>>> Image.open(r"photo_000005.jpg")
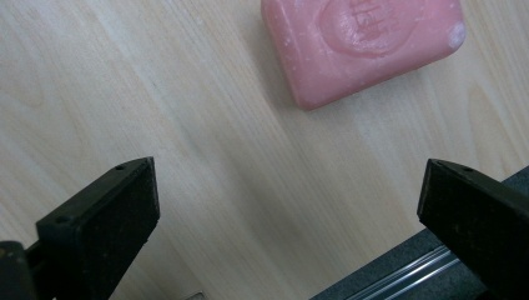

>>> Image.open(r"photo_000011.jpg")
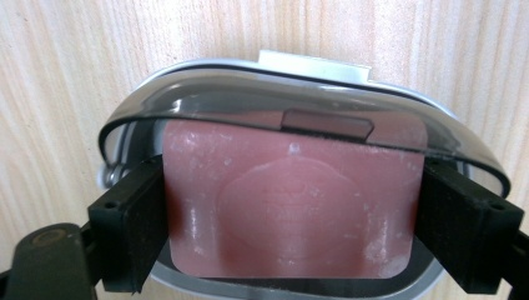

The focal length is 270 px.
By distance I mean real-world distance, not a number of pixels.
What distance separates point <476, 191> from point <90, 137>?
Roughly 16.0 cm

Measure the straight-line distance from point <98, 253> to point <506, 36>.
Roughly 17.0 cm

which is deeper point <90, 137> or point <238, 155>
Point <90, 137>

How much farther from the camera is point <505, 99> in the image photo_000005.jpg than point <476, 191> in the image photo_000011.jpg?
8.1 cm

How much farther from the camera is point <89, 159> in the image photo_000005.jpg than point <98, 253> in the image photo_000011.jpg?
7.6 cm

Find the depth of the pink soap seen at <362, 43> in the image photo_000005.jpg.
Roughly 11.0 cm

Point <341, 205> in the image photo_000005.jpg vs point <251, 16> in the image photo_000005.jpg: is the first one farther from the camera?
Yes

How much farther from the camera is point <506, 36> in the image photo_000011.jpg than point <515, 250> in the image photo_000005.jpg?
5.7 cm

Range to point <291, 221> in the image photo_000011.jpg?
Roughly 7.0 cm

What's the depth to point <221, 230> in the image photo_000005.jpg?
Roughly 15.0 cm

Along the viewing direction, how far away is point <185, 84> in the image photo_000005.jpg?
Roughly 13.5 cm

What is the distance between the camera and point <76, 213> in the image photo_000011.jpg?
Roughly 15.5 cm

